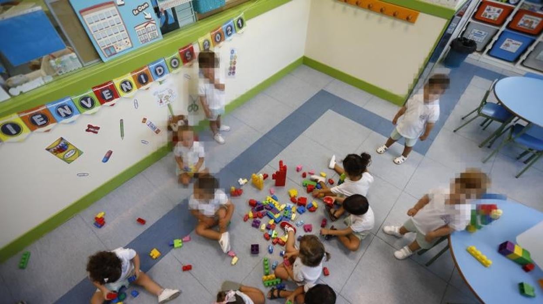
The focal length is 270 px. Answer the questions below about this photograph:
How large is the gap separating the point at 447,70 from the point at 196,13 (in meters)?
4.59

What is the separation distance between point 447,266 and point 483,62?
14.9 feet

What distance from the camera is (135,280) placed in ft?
7.61

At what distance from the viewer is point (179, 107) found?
317 centimetres

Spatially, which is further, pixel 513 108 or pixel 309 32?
pixel 309 32

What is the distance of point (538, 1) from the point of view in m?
4.44

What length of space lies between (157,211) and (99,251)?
60 centimetres

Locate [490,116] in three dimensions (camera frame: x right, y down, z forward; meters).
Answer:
(2.79, -0.45, 3.44)

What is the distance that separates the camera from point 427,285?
2453 millimetres

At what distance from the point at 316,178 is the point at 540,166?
119 inches

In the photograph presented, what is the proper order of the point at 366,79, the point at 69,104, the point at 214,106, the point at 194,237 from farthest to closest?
the point at 366,79 > the point at 214,106 > the point at 194,237 > the point at 69,104

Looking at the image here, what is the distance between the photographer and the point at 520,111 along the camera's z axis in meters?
2.97

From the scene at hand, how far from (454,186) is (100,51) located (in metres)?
3.00

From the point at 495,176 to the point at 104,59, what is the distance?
14.7ft

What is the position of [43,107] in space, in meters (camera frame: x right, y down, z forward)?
(-1.75, -0.34, 2.08)

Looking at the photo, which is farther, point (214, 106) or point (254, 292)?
point (214, 106)

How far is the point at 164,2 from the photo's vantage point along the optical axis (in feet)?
7.96

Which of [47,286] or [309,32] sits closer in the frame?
[47,286]

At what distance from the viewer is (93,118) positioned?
2447mm

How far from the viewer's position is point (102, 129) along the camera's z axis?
257 cm

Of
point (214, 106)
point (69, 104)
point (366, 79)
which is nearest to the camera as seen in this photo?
point (69, 104)

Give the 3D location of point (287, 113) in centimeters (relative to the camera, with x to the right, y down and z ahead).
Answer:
(24, -56, 398)

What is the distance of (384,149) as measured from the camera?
11.5 ft
